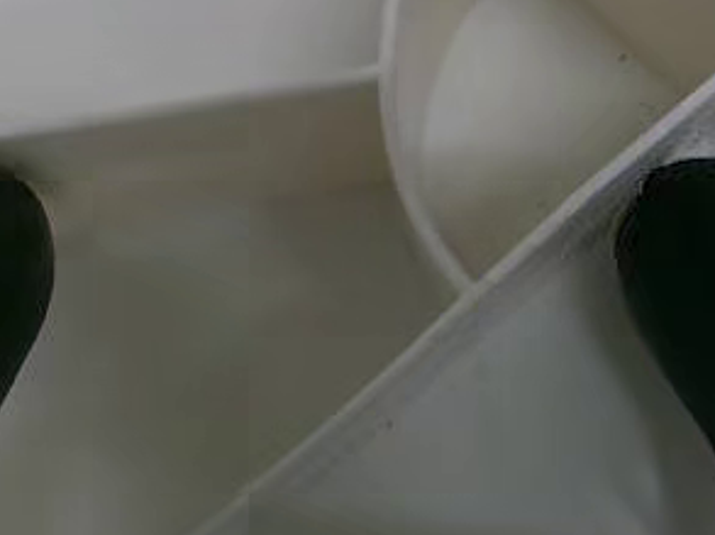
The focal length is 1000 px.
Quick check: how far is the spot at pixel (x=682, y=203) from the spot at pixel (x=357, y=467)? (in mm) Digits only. 40
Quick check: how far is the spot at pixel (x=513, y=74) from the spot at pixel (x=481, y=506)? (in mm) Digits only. 46
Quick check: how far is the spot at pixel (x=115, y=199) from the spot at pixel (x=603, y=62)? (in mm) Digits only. 56
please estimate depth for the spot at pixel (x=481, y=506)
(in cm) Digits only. 10.2
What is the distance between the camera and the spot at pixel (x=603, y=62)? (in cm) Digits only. 11.1
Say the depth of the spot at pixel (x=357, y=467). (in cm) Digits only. 10.3
